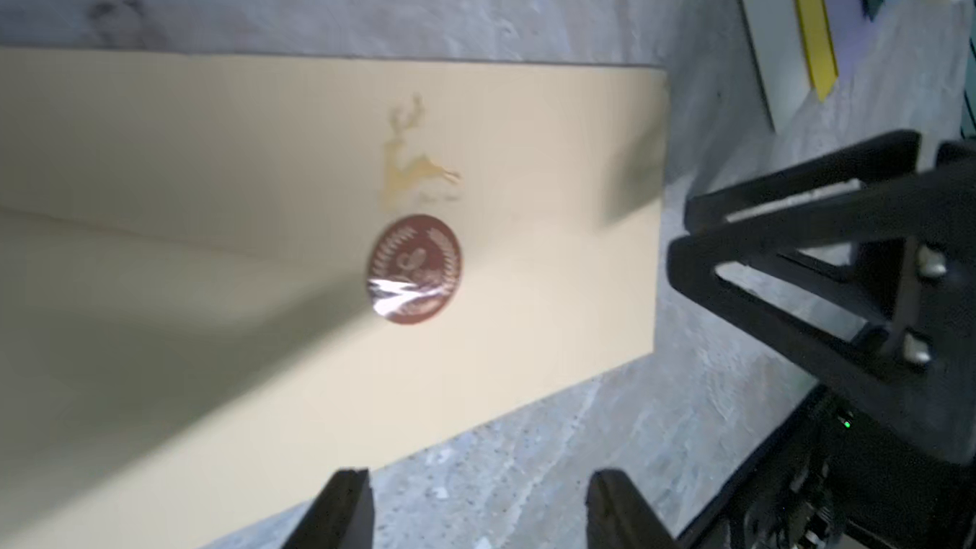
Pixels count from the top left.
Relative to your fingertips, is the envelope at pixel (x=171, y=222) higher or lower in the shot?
higher

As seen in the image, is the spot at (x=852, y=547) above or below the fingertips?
below

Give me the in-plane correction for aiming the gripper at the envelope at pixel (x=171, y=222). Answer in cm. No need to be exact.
left 7 centimeters, up 4 centimeters

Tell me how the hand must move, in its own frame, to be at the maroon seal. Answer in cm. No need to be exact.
left 2 centimeters, up 1 centimeter, forward 6 centimeters

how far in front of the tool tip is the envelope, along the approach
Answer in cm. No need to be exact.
3 centimeters

